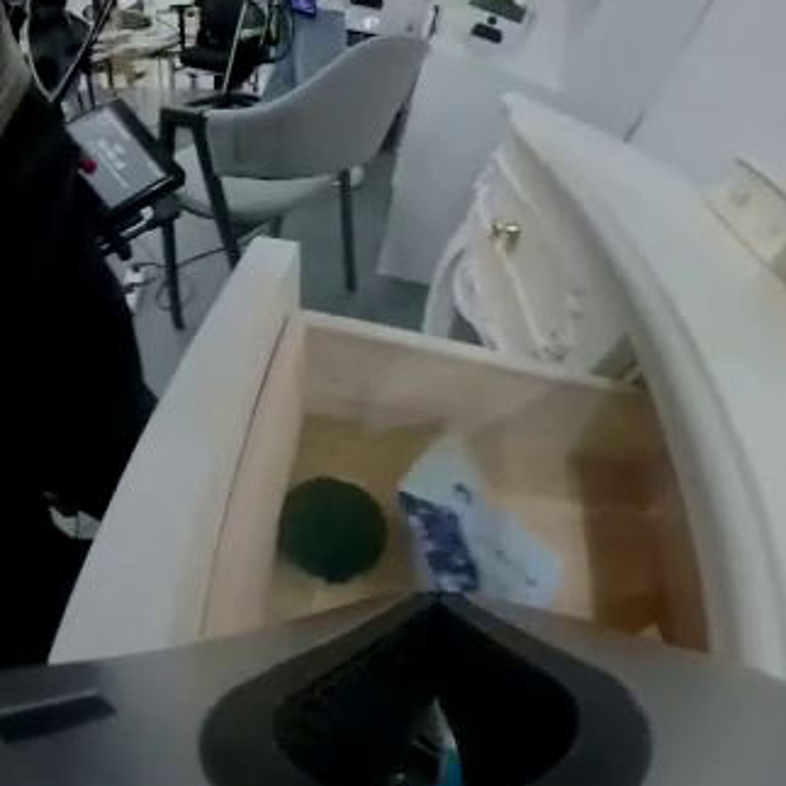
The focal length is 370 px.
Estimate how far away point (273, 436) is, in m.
0.15
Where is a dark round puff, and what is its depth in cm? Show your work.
Location: (329, 529)
Edge pixels: (333, 478), (333, 582)
Apparent size = 582 - 478 = 104 px
Physical size ≈ 5.3 cm
Depth = focal length × physical size / apparent size = 370 × 5.3 / 104 = 18.9 cm
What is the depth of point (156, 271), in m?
1.01
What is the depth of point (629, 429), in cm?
22.9
